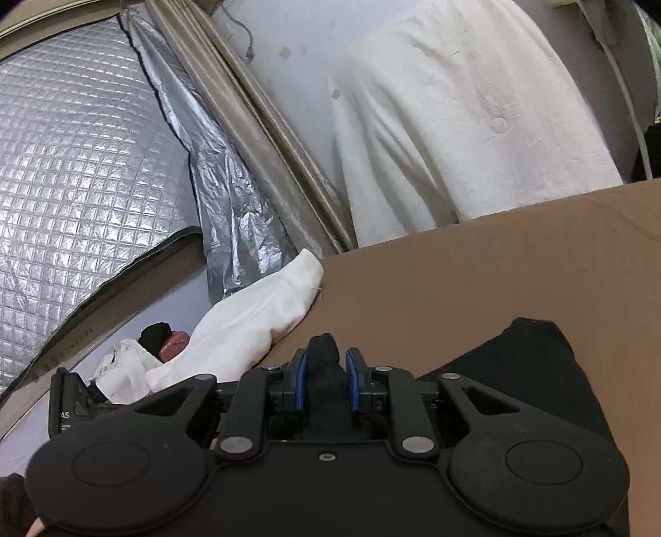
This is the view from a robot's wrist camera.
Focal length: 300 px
(1) what depth is the spot at (172, 306) at
(Unit: inches)
Solution: I'd estimate 43.7 in.
(2) Which sits in front relative to the camera, the spot at (223, 53) or the spot at (91, 121)?
Solution: The spot at (91, 121) is closer.
(3) Camera-to-spot at (412, 75) range? (Unit: inches)
Solution: It's about 24.8 in away.
